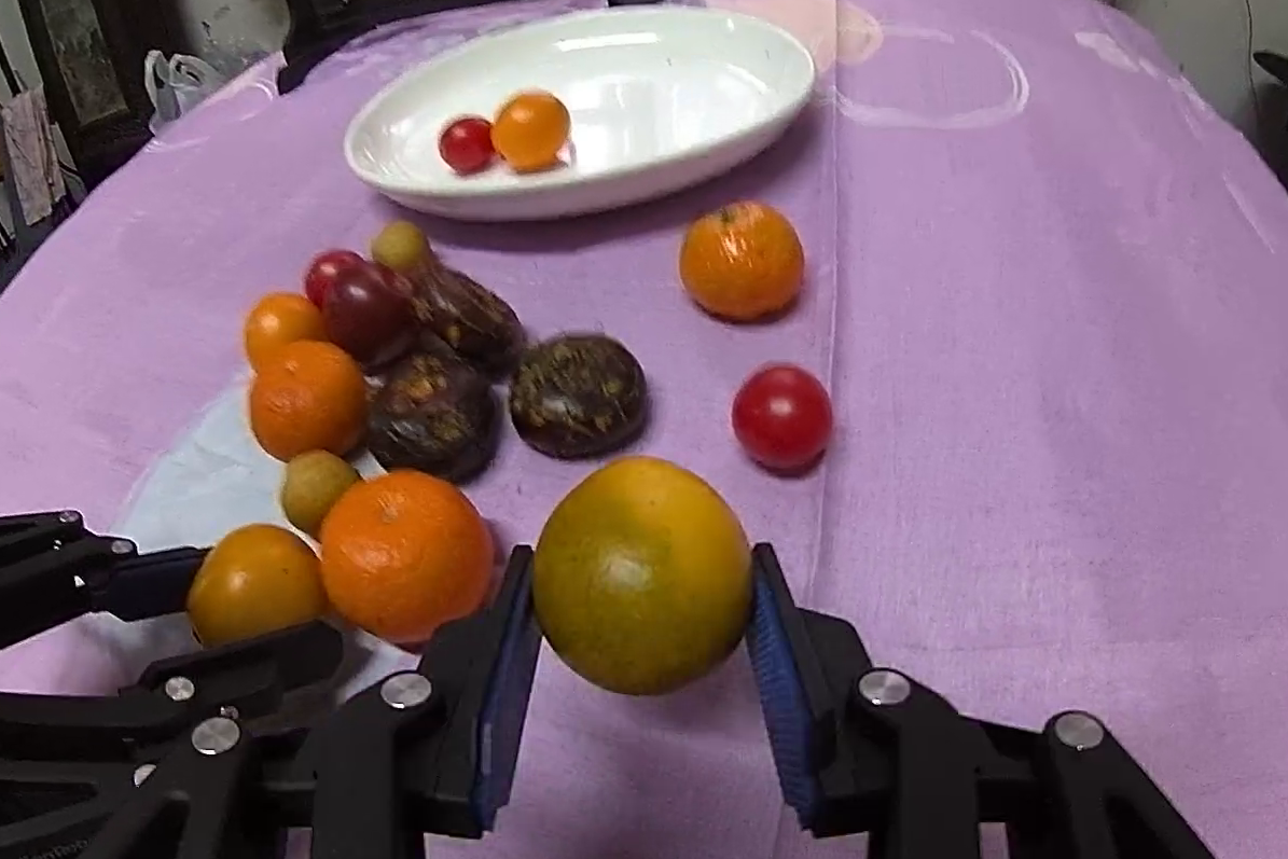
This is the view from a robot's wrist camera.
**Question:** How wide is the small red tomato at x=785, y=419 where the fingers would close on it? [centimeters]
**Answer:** 2.8 cm

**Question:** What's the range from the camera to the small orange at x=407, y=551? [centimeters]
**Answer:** 14.5 cm

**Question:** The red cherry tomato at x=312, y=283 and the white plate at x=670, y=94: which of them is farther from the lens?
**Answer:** the white plate

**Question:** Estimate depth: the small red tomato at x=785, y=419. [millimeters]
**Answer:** 174 mm

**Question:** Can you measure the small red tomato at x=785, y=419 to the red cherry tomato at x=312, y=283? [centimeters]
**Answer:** 19.8 cm

